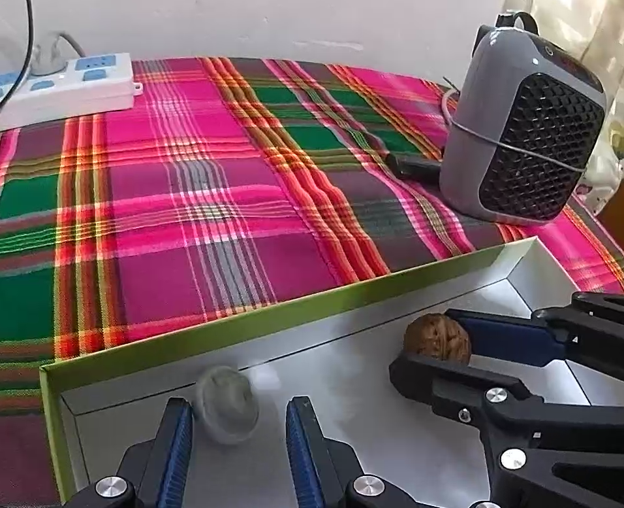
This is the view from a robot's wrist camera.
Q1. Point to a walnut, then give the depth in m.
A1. column 437, row 338, 0.149 m

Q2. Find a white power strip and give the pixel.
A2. column 74, row 89

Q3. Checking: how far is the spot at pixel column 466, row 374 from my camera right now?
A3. 0.124 m

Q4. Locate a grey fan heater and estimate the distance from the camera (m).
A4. column 519, row 144, 0.216 m

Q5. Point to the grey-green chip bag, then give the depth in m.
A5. Can't see any grey-green chip bag

